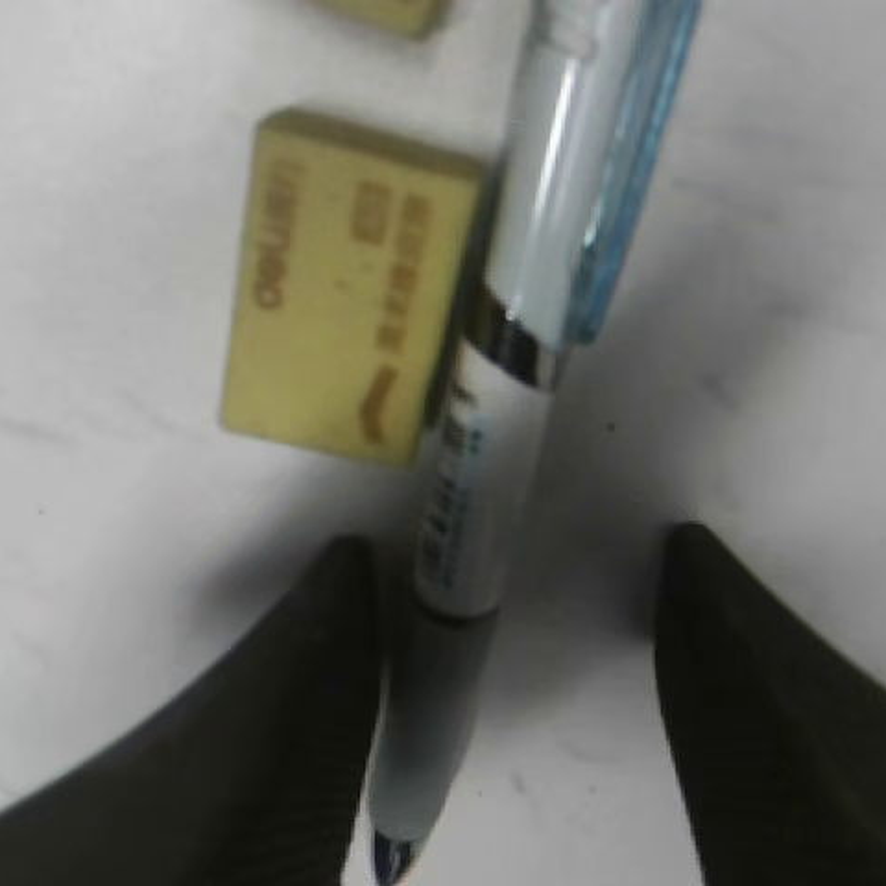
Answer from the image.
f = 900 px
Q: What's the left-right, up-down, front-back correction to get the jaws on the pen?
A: 0.3 inches right; 2.7 inches up; 0.5 inches back
